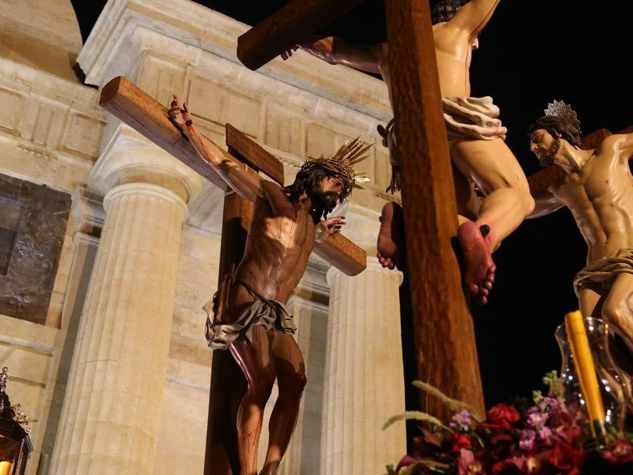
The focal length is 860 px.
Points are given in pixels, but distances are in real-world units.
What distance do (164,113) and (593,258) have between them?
2.44 metres

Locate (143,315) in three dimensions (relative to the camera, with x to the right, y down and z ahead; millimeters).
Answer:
(-1791, 808, 8988)

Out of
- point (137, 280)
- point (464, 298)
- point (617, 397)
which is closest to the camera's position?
point (617, 397)

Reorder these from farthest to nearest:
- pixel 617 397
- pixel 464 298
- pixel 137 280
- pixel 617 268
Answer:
pixel 137 280, pixel 617 268, pixel 464 298, pixel 617 397

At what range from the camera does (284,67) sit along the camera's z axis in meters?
12.0

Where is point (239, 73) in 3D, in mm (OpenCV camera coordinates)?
(-1048, -2242, 11800)

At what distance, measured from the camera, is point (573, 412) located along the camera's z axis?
2.17m

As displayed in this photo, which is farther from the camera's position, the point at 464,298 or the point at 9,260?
the point at 9,260

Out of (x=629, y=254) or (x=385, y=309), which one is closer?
(x=629, y=254)

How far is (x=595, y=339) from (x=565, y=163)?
8.06 feet

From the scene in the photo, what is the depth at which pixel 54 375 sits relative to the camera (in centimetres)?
987

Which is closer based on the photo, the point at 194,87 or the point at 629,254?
the point at 629,254

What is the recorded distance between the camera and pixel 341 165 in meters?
4.62

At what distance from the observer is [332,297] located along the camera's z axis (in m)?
11.2

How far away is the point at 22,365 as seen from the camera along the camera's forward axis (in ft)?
32.3

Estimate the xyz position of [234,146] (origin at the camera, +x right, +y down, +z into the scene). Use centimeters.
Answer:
(-48, -53, 508)

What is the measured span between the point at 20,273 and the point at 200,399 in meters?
2.63

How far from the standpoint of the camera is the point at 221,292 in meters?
4.39

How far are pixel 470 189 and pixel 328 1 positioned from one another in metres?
1.21

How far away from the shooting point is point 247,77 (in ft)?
39.0

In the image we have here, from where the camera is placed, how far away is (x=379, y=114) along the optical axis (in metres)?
12.6

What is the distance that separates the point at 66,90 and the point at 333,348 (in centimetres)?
507

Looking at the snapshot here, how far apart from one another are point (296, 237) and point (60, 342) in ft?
21.0
